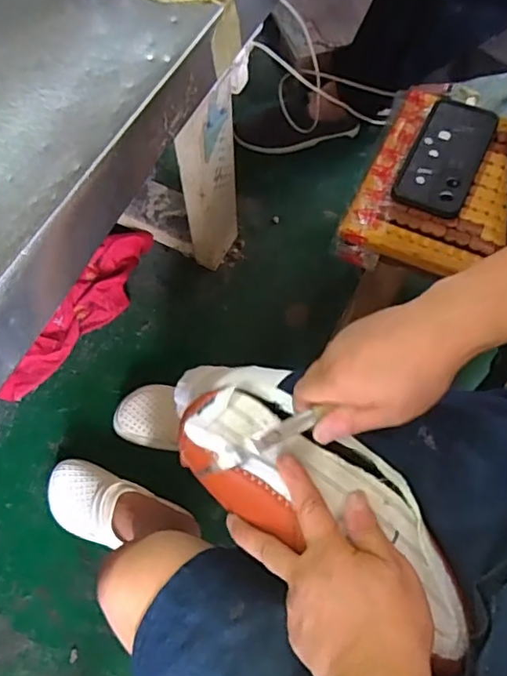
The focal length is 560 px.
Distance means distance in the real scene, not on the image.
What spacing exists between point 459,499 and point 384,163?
0.426 meters

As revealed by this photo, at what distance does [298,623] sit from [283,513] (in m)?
0.075

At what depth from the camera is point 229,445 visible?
1.427ft

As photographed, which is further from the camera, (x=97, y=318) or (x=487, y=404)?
(x=97, y=318)

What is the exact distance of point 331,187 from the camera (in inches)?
50.22

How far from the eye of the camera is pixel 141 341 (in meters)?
1.108

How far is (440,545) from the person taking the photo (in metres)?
0.431

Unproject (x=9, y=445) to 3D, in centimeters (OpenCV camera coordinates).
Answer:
(-45.1, 19.9, 101.3)

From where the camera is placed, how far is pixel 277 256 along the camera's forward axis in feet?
4.012

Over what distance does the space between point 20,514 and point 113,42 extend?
2.680ft

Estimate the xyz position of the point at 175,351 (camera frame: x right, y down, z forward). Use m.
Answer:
(-0.156, 0.027, 1.113)

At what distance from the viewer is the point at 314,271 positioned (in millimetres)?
1228

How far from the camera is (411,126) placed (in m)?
0.723

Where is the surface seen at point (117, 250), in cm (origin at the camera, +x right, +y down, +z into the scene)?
(-27.2, -17.4, 110.0)

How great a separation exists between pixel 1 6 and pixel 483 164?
0.543 meters

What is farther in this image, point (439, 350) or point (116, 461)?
point (116, 461)

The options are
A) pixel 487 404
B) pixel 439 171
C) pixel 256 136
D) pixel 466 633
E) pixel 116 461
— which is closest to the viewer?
pixel 466 633

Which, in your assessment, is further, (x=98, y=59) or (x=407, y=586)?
(x=98, y=59)

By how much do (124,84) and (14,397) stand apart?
785 millimetres

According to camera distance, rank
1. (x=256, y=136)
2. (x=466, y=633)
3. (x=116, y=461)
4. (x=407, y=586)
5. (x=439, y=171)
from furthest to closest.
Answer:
(x=256, y=136) > (x=116, y=461) > (x=439, y=171) > (x=466, y=633) > (x=407, y=586)

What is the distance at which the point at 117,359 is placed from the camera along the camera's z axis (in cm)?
108.6

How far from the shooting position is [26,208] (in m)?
0.377

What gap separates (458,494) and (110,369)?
0.777 m
